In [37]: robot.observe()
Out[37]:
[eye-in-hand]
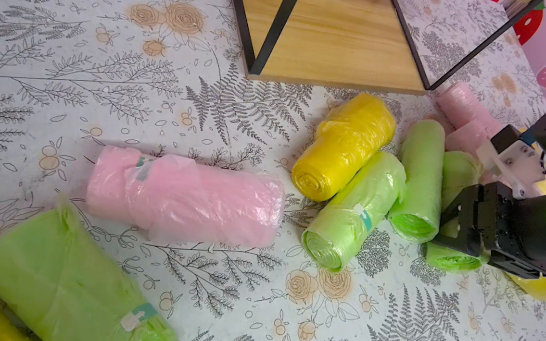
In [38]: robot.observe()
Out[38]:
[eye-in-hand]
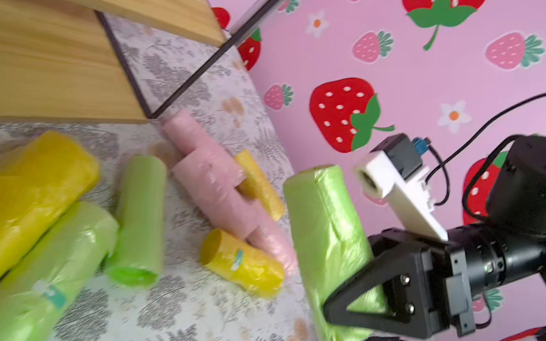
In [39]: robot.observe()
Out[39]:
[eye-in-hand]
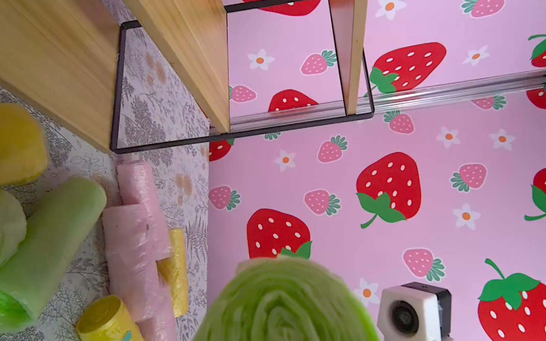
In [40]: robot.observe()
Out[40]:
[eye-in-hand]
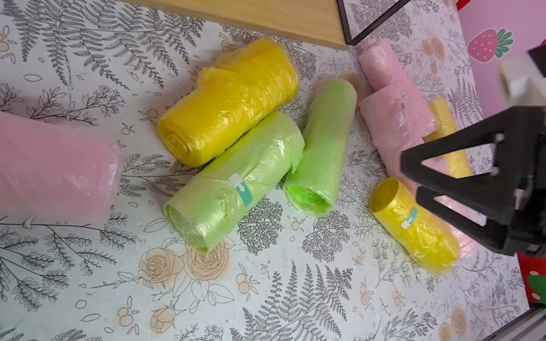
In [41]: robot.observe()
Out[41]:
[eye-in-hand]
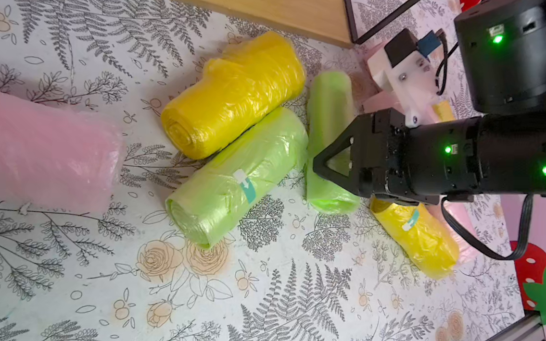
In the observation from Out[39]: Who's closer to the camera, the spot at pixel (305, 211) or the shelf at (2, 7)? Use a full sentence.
The nearer to the camera, of the spot at pixel (305, 211) and the shelf at (2, 7), is the shelf at (2, 7).
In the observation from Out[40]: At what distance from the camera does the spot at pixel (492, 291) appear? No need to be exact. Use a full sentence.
The camera sees the spot at pixel (492, 291) at a depth of 494 millimeters.
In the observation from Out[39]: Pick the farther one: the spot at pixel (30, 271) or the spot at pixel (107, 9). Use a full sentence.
Of the spot at pixel (30, 271) and the spot at pixel (107, 9), the more distant from the viewpoint is the spot at pixel (107, 9).
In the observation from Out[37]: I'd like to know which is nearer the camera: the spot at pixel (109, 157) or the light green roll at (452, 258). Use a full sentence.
Of the spot at pixel (109, 157) and the light green roll at (452, 258), nearest the camera position is the spot at pixel (109, 157).
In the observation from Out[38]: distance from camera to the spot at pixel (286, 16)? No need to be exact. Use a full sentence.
The camera sees the spot at pixel (286, 16) at a depth of 824 millimeters.
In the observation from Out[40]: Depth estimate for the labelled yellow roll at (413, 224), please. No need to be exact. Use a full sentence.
In camera coordinates, the labelled yellow roll at (413, 224) has a depth of 375 millimeters.
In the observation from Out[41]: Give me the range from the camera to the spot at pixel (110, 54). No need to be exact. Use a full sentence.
The spot at pixel (110, 54) lies at roughly 281 millimeters from the camera.
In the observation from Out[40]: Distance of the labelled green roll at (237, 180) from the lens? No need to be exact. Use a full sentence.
The camera is separated from the labelled green roll at (237, 180) by 273 millimeters.
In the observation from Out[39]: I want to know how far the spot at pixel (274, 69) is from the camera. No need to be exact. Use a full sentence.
In camera coordinates, the spot at pixel (274, 69) has a depth of 773 millimeters.
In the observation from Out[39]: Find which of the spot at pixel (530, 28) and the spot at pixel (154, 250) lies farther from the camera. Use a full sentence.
Of the spot at pixel (530, 28) and the spot at pixel (154, 250), the one farther from the camera is the spot at pixel (530, 28).
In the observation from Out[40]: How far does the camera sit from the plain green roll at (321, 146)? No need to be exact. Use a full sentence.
The distance from the camera to the plain green roll at (321, 146) is 335 millimeters.
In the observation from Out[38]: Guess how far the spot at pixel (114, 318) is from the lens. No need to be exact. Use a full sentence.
The spot at pixel (114, 318) lies at roughly 341 millimeters from the camera.
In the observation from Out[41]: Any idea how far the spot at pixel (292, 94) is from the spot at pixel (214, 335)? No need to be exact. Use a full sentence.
Between the spot at pixel (292, 94) and the spot at pixel (214, 335), the distance is 221 millimeters.
